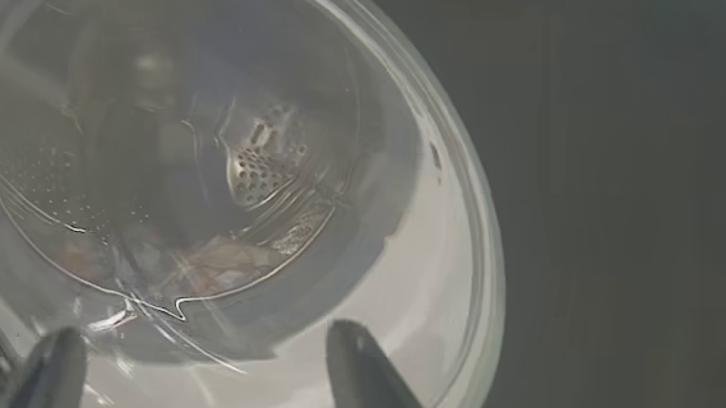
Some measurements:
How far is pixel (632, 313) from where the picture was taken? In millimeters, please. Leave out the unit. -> 200
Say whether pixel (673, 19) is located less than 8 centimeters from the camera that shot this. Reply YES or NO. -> NO
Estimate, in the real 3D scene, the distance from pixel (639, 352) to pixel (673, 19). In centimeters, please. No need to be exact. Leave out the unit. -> 9
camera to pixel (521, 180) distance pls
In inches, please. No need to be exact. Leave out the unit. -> 8
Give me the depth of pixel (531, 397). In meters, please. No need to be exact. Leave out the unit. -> 0.23
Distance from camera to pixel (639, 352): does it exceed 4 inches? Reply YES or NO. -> YES
